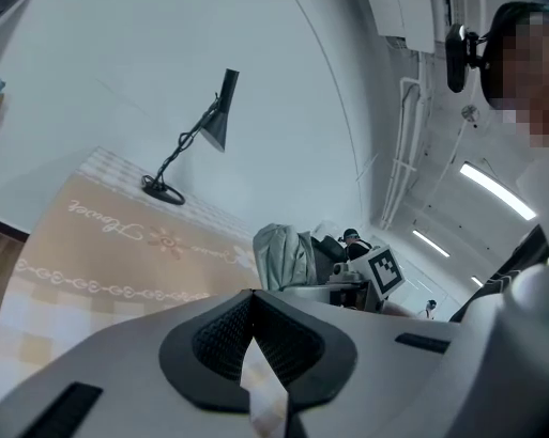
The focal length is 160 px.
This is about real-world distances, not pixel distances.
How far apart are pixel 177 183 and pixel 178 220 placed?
432mm

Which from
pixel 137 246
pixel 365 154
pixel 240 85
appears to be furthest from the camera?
pixel 365 154

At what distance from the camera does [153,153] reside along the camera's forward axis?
606 mm

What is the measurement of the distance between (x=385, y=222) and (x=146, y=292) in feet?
17.040

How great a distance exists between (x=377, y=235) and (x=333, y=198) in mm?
3449

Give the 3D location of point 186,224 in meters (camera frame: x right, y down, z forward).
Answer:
(-0.287, 0.022, 0.484)

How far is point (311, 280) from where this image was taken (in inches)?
8.39

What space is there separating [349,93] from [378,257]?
1732mm

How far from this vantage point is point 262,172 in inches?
45.21

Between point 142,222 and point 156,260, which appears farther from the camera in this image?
point 142,222

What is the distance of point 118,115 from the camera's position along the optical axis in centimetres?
41.7

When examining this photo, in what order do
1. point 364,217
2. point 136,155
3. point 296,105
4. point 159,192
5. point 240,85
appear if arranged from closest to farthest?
point 159,192 < point 136,155 < point 240,85 < point 296,105 < point 364,217

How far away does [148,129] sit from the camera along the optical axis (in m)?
0.537

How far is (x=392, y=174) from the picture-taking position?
2.498 meters

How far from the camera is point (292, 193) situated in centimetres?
152.2

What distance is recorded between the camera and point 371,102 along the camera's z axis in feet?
5.136

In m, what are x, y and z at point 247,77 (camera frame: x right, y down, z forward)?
(-0.124, -0.780, 0.699)

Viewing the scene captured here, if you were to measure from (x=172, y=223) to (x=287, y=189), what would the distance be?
113.2 centimetres

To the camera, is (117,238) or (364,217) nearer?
(117,238)

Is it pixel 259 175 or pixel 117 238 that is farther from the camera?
pixel 259 175

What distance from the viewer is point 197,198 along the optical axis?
819 mm

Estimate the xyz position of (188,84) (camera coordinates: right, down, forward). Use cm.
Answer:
(-38.1, -62.8, 54.5)

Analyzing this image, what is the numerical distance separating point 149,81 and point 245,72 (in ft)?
1.640
